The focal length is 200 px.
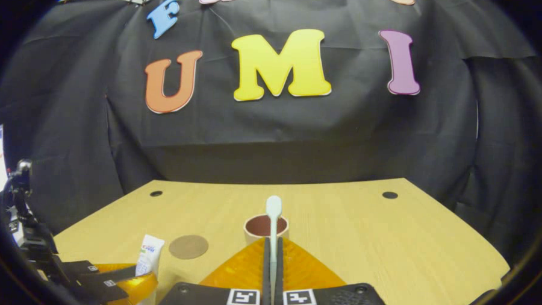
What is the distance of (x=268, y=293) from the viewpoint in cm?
7.0

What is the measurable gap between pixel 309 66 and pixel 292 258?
667 millimetres

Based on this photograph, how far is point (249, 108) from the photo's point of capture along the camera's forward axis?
67.1 cm

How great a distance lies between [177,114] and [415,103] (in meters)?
0.92

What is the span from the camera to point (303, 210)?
1.615 feet

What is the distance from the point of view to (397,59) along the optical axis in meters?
0.51

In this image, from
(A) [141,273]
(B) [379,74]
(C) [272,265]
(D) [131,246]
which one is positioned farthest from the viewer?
(B) [379,74]

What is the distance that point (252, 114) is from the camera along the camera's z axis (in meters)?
0.67

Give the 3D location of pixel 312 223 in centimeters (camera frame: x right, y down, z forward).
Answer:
(9.9, 19.1, 42.5)

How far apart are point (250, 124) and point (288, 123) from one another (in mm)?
132

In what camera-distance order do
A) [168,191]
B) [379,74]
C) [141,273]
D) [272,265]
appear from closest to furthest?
[272,265] → [141,273] → [379,74] → [168,191]

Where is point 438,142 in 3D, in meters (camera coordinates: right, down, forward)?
(0.648, -0.049, 0.536)

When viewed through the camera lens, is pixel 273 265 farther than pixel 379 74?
No

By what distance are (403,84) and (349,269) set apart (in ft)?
2.18

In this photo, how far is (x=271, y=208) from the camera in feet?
0.51

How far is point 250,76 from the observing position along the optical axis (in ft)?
2.16

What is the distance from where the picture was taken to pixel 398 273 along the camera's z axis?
0.697 ft

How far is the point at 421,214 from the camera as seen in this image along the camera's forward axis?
1.200 ft

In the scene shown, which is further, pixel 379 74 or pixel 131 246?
pixel 379 74

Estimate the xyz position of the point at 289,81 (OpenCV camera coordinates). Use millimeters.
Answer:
(65, -282, 635)

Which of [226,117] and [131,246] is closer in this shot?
[131,246]

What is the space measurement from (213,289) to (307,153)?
0.61 meters

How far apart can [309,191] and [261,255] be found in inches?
20.12
